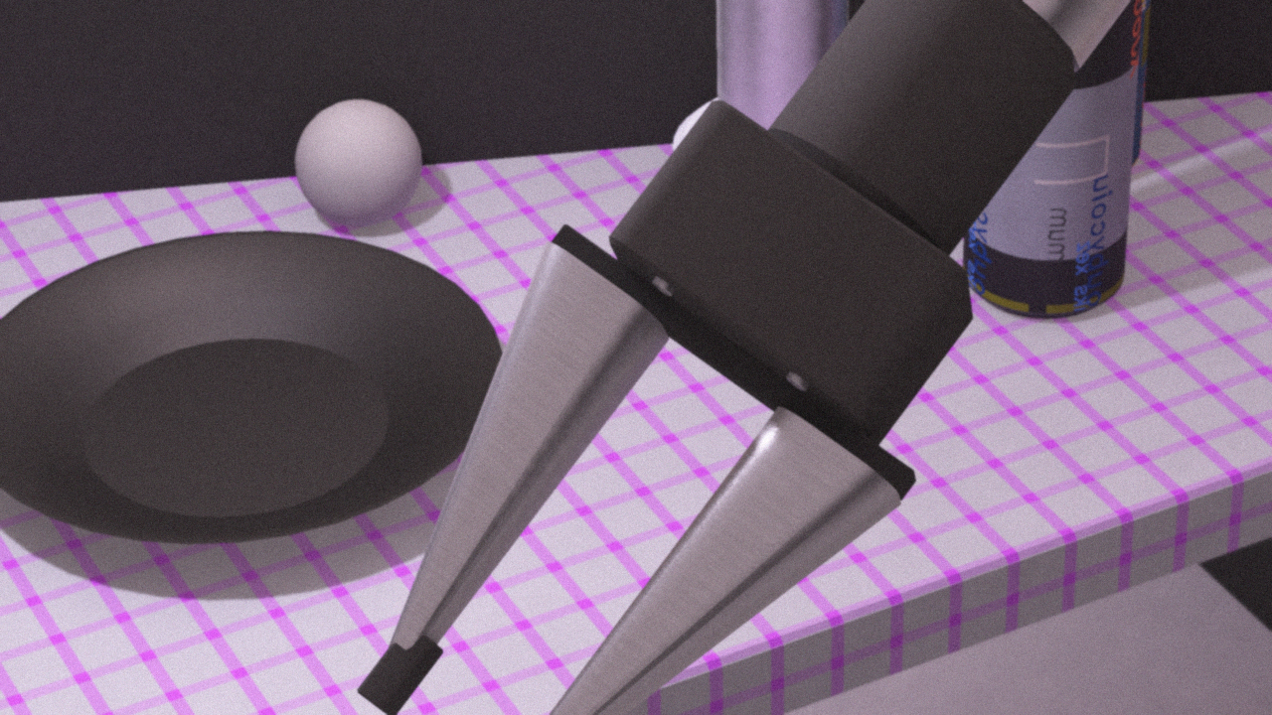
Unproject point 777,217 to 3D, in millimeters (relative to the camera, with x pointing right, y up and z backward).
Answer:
(28, 28, -731)

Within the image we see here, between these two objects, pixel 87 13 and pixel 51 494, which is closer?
pixel 51 494

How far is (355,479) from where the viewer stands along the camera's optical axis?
1108 mm

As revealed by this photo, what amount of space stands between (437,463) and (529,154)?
21.2 cm

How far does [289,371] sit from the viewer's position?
3.799 ft

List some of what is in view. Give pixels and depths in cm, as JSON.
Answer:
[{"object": "ball", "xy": [358, 163], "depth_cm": 120.7}]

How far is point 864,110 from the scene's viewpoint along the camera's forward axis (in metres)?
0.73

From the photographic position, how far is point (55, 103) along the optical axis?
1234 mm

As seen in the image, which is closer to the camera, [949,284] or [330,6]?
[949,284]

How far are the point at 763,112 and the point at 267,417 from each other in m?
0.19

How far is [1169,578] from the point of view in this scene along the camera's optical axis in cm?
249.7

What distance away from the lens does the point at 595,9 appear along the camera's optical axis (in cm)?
124.1

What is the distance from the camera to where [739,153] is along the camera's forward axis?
0.73 metres

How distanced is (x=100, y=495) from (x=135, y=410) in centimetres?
4.9

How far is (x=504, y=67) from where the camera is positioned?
1249 mm

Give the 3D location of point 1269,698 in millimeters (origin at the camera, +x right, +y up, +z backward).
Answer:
(417, -225, -2390)

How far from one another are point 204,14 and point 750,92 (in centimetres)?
19.0

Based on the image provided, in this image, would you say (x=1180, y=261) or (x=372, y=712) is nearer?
(x=372, y=712)
